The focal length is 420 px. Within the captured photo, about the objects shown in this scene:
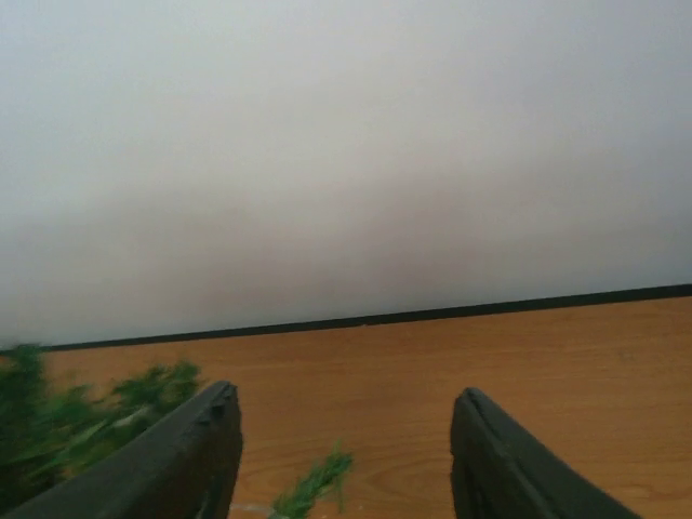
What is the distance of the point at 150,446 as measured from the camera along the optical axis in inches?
2.55

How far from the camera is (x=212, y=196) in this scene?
469mm

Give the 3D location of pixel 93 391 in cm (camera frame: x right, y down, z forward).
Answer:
(-36.5, 19.5, 60.6)

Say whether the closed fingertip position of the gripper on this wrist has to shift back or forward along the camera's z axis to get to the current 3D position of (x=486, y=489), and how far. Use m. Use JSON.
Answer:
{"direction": "back", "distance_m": 0.026}

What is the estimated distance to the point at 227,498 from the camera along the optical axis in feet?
0.268

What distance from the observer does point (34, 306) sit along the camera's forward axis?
66.4 centimetres

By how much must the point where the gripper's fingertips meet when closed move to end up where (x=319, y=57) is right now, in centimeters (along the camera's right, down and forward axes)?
(-2.3, -20.0, 25.8)

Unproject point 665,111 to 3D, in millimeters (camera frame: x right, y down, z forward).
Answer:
(266, -121, 348)

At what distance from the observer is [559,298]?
1.642ft

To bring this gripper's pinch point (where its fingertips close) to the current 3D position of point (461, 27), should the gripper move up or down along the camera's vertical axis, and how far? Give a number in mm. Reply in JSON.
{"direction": "up", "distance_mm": 211}

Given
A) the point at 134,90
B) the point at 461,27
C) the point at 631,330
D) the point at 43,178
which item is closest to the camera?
the point at 461,27

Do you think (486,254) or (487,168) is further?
(486,254)

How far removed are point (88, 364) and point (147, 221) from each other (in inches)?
12.13

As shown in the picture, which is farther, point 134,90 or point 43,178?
point 43,178

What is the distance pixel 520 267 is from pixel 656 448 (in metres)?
0.207

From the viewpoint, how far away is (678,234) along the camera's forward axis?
42.6cm

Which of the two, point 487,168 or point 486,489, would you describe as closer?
point 486,489

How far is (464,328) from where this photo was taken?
497 mm

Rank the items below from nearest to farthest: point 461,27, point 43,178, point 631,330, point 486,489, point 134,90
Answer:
point 486,489 < point 461,27 < point 134,90 < point 631,330 < point 43,178

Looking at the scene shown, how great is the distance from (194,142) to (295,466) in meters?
0.347

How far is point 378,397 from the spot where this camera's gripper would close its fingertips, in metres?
0.388

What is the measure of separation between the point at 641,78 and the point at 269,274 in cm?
42.6

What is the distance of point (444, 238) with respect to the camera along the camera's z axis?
46.7cm

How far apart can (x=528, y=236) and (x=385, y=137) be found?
190mm

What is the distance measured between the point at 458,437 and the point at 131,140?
45.3 cm

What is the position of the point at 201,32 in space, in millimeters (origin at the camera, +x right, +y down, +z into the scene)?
(-121, -189, 353)

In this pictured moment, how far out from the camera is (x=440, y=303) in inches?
21.21
